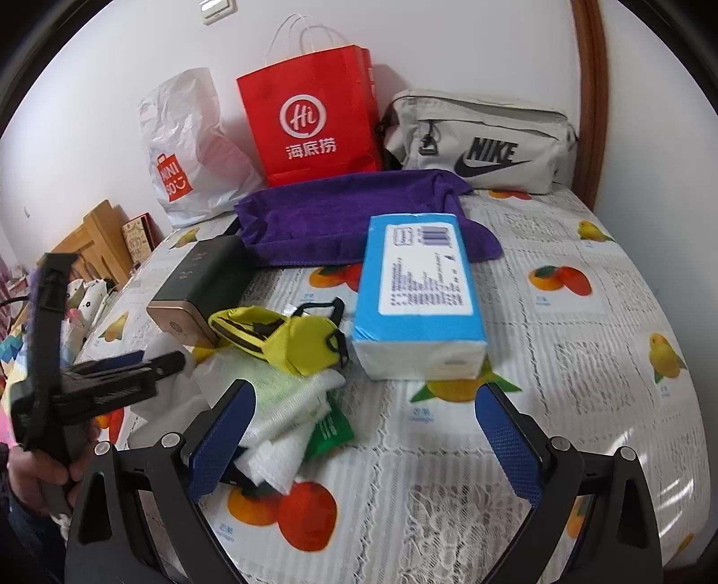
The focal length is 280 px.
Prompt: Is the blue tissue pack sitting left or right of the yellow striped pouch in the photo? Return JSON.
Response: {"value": "right"}

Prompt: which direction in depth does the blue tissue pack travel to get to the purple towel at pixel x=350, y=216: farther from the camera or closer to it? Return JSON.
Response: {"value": "farther"}

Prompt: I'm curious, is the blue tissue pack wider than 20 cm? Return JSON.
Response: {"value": false}

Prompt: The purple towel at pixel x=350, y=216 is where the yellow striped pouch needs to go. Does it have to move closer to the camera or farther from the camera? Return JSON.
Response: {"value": "farther"}

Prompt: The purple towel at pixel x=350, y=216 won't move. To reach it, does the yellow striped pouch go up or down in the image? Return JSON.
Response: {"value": "up"}

